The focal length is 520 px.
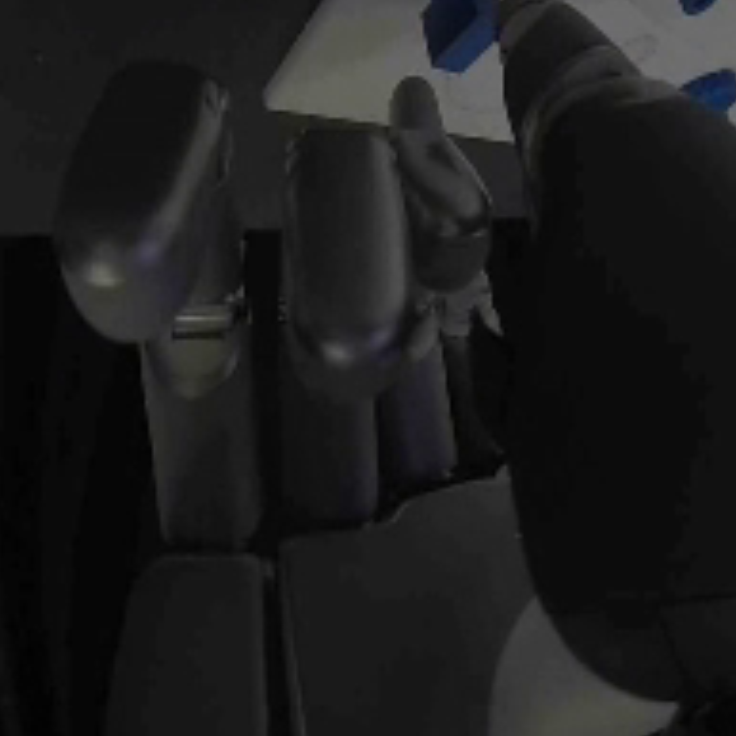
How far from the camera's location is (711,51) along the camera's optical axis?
198 millimetres

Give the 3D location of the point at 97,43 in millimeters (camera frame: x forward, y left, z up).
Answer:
(151, 96, 76)

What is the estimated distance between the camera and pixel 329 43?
0.17 meters

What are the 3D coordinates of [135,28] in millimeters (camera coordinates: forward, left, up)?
(149, 81, 80)

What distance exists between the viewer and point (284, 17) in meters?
0.16

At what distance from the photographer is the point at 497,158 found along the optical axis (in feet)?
0.93

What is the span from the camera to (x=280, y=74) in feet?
0.60

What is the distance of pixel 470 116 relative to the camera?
0.22 m

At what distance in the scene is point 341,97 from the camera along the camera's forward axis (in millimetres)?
195

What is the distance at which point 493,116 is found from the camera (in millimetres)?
226

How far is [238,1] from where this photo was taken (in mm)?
149
